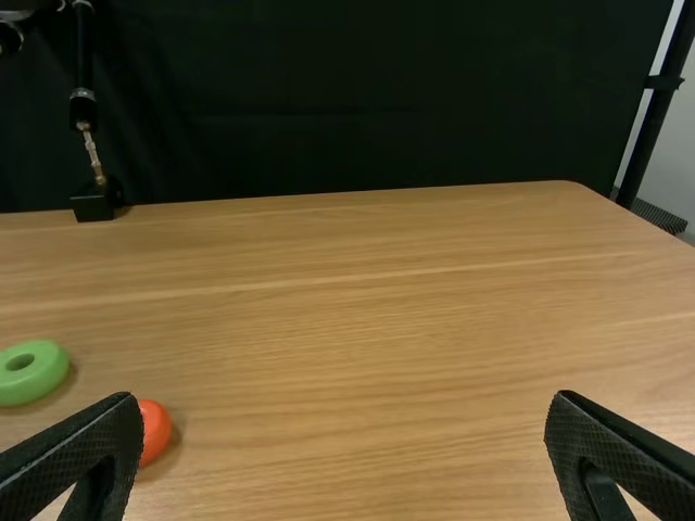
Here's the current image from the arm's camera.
**how much further back is the spot at pixel (138, 90) compared to the spot at pixel (53, 355)
[A] 0.32 metres
[B] 0.13 metres
[C] 0.20 metres**
A

**How far back from the lens is the spot at pixel (509, 415)?
[A] 0.11 metres
[B] 0.28 metres
[C] 0.45 metres
[D] 0.17 metres**
B

**Verify: the spot at pixel (432, 431) has smaller depth from the camera than the spot at pixel (580, 366).
[A] Yes
[B] No**
A

**How much more distant than the spot at pixel (266, 308) is the spot at pixel (215, 218)?
[A] 0.17 metres
[B] 0.08 metres
[C] 0.04 metres**
A

**From the spot at pixel (432, 431), how far is the spot at pixel (53, 355)?
[A] 0.04 metres
[B] 0.08 metres
[C] 0.27 metres
[D] 0.15 metres**
C

**Any idea how far the spot at pixel (580, 366) is from the spot at pixel (138, 90)?
[A] 0.31 metres
[B] 0.15 metres
[C] 0.07 metres
[D] 0.66 metres**
D

